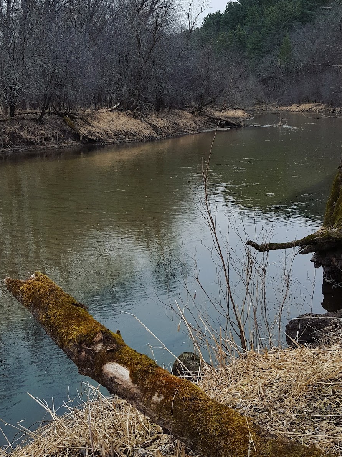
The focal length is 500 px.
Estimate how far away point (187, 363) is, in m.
4.352
